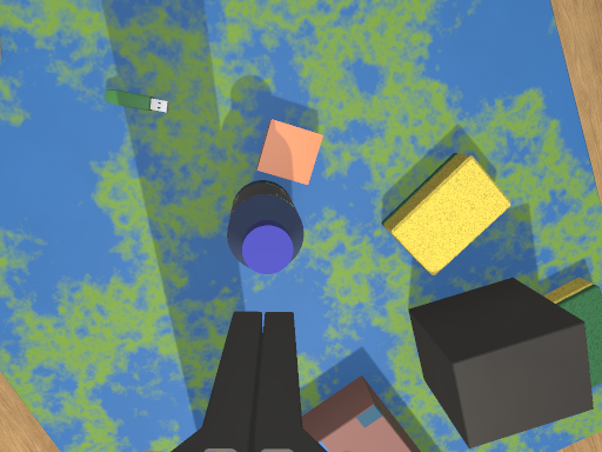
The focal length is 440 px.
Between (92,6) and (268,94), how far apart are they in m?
0.138

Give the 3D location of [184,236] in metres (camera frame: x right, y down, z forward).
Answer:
(-0.096, 0.008, 0.359)

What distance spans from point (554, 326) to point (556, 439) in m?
0.218

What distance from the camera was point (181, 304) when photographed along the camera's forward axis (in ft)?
1.226

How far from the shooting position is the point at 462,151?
0.368 meters

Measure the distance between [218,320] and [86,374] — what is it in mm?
124

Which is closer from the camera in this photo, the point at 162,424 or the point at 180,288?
the point at 180,288

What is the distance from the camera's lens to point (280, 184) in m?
0.358

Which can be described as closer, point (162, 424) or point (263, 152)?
point (263, 152)

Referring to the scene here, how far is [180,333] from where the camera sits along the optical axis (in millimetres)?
380

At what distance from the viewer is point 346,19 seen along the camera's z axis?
332mm

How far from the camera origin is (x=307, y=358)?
0.400 metres

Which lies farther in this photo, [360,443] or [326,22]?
[360,443]

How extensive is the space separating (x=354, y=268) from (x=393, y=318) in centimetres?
6.2

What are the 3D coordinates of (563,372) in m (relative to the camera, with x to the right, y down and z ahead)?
(0.195, 0.109, 0.323)

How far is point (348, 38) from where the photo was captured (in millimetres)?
336

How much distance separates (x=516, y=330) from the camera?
1.073 ft

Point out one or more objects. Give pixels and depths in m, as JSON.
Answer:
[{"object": "bottle", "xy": [265, 227], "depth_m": 0.252}, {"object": "plug", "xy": [135, 100], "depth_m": 0.318}, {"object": "sponge", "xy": [447, 212], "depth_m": 0.347}, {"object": "block", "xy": [289, 152], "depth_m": 0.330}, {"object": "box", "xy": [502, 360], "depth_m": 0.315}]
